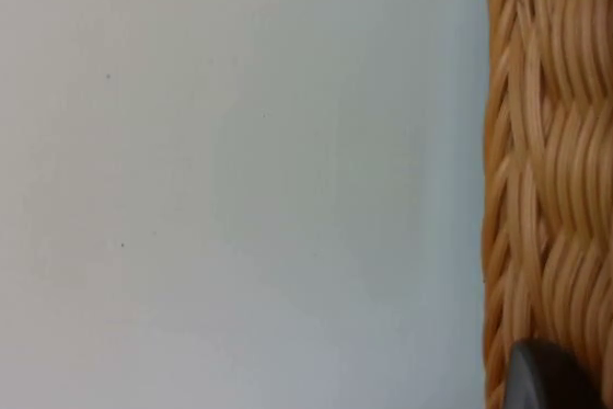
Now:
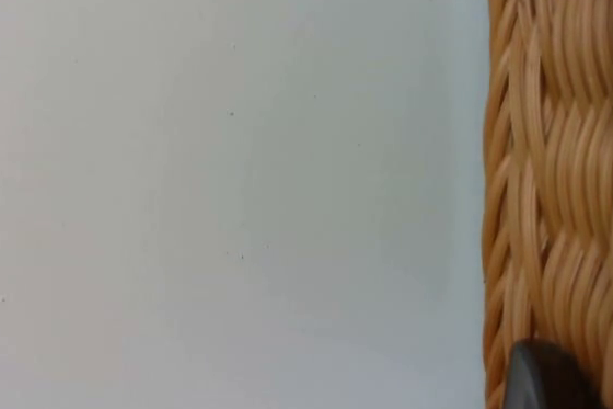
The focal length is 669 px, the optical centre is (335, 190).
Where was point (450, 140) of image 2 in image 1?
[369, 114]
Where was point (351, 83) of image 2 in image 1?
[257, 46]
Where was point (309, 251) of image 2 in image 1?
[202, 238]
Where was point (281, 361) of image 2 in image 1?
[166, 361]
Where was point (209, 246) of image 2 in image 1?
[79, 232]
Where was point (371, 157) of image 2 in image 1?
[278, 131]
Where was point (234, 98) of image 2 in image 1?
[112, 58]
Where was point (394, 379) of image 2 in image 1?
[297, 377]
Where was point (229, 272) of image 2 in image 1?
[103, 263]
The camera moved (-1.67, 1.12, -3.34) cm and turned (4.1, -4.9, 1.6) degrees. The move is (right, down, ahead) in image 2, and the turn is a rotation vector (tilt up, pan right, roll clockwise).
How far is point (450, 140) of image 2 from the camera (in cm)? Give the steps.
Same point in image 1: (369, 114)
Lens distortion: small
Corrected for the turn = (369, 114) rotated by (-4.1, 4.9, -1.6) degrees = (425, 160)
Disparity in x = 425 - 450 = -25 px
Pixels from centre = 425 - 335 = 90 px
Depth = (focal length · move right - pixels from centre · move ahead) / disparity = (669 · (-1.67) - 90 · (-3.34)) / (-25) = (-1117.23 - (-300.6)) / (-25) = -816.63 / (-25) = 32.7 cm
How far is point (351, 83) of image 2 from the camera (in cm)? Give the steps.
Same point in image 1: (257, 46)
Lens distortion: small
Corrected for the turn = (257, 46) rotated by (-4.1, 4.9, -1.6) degrees = (312, 98)
Disparity in x = 312 - 351 = -39 px
Pixels from centre = 312 - 335 = -23 px
Depth = (focal length · move right - pixels from centre · move ahead) / disparity = (669 · (-1.67) - (-23) · (-3.34)) / (-39) = (-1117.23 - 76.82) / (-39) = -1194.05 / (-39) = 30.6 cm
